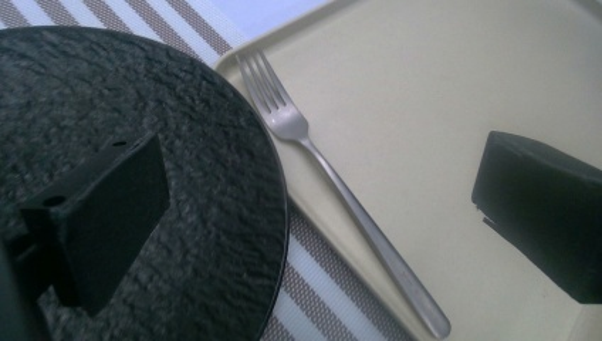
The depth of pixel [473, 40] is 26 cm.
The depth of pixel [16, 46] is 16 cm.
The depth of pixel [296, 91] is 20 cm.
The depth of pixel [577, 137] is 24 cm.
The depth of pixel [601, 145] is 24 cm.
The depth of pixel [87, 98] is 16 cm.
In camera coordinates, pixel [561, 185] has a depth of 7 cm.
The distance from pixel [296, 91] to pixel [561, 185] is 16 cm.
